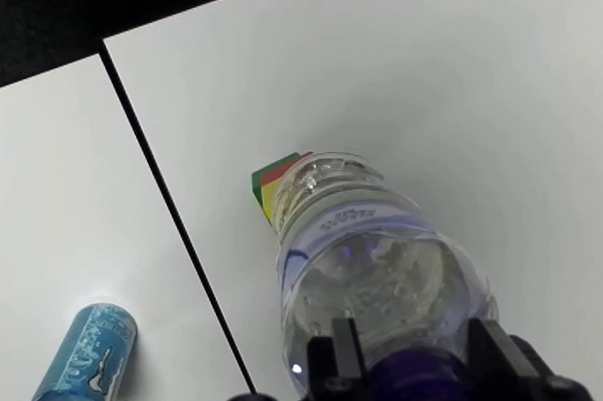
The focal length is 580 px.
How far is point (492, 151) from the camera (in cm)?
56.7
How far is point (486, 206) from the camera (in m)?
0.594
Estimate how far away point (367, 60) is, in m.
0.517
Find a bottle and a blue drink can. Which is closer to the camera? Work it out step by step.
Bottle: at (412, 282), depth ≈ 18.4 cm
Blue drink can: at (80, 384), depth ≈ 49.1 cm
Comparison: 18.4 < 49.1
Closer: bottle
